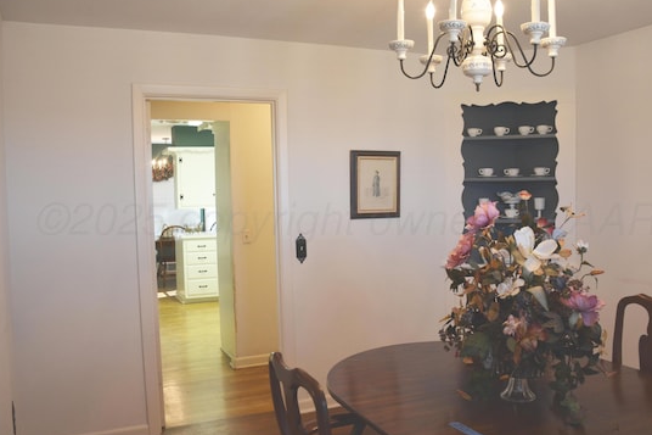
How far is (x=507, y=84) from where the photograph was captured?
13.3 ft

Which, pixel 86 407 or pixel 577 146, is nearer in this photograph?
pixel 86 407

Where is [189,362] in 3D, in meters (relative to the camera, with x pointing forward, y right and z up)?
(4.99, -1.15, -1.22)

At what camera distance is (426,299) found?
403 cm

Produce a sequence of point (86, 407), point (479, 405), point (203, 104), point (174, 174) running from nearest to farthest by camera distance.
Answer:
point (479, 405), point (86, 407), point (203, 104), point (174, 174)

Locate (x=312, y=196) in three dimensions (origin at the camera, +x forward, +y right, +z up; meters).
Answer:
(3.74, -0.09, 0.13)

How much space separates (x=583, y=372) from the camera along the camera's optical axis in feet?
5.63

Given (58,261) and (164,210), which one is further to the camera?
(164,210)

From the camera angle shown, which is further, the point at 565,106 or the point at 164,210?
the point at 164,210

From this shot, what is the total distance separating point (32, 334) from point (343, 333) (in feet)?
5.96

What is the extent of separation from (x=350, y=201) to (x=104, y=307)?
1.61m

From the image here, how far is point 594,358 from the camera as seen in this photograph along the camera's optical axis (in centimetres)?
172

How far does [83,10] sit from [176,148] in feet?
18.8

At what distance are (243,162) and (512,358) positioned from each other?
11.1 feet

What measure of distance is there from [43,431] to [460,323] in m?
2.55

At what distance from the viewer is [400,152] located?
395 cm

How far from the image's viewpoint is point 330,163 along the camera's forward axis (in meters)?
3.78

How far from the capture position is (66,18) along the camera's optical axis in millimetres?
3121

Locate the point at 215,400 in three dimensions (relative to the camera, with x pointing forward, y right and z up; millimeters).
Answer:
(4027, -749, -1244)

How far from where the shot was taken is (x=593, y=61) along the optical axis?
3.85 m

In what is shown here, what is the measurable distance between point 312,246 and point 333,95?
3.21 ft

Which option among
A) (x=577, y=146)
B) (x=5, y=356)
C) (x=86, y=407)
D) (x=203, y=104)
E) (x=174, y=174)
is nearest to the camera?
(x=5, y=356)

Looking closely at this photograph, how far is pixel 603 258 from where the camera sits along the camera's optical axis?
3.87 meters
